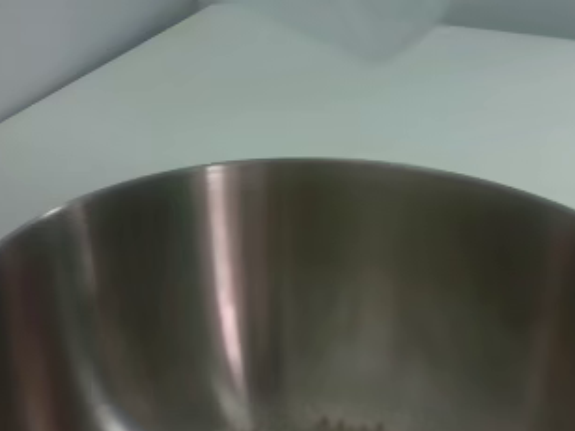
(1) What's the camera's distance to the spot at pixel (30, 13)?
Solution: The depth is 692 millimeters.
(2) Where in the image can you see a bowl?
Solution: (176, 267)
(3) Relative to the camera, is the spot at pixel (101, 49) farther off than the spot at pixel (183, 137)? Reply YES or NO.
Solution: YES
